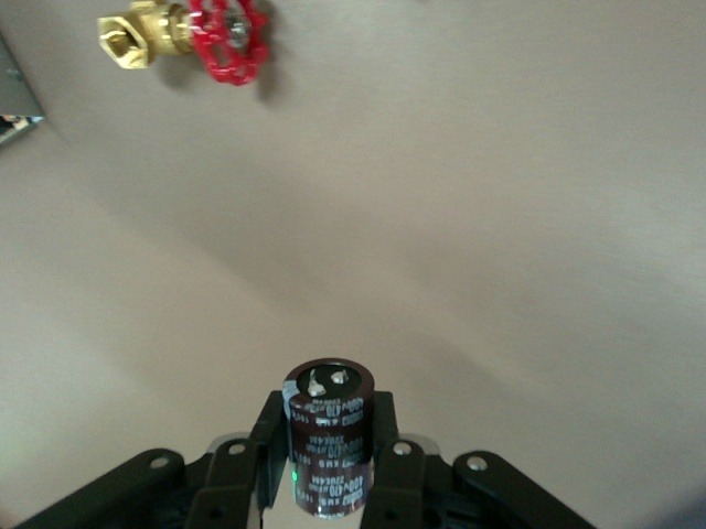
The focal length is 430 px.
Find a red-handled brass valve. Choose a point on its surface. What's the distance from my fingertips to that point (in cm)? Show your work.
Where the fingertips would meet: pixel (329, 430), depth ≈ 16.4 cm
Red-handled brass valve: pixel (218, 28), depth ≈ 18.8 cm
Forward = object depth − fingertip depth = 18.8 − 16.4 = 2.4 cm
Right of the fingertips ≈ -5.1 cm
Down from the fingertips ≈ -16.9 cm
Total distance = √(forward² + right² + down²) = √(2.4² + (-5.1)² + (-16.9)²) = 17.8 cm
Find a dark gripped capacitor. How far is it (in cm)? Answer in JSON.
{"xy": [327, 393], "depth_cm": 14.5}
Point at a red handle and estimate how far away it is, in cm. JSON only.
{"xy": [232, 66], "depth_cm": 20.0}
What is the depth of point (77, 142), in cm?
26.8
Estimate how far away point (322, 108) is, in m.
0.231
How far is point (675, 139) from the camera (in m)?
0.202
